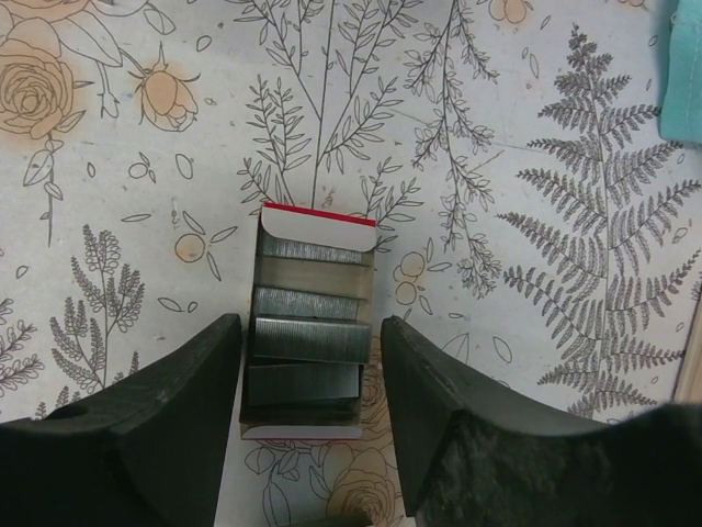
From where the picture was taken, point x=95, y=361 is about 137 mm away.
Of the two, point x=554, y=276 and point x=147, y=387, the one nearest the camera is point x=147, y=387.
distance from point x=523, y=299 to point x=473, y=463 is roughly 132 mm
In the depth comparison of point x=473, y=463 and point x=581, y=239, the closer one is point x=473, y=463.
The distance between the camera and point x=156, y=477 comes out to 70 mm.
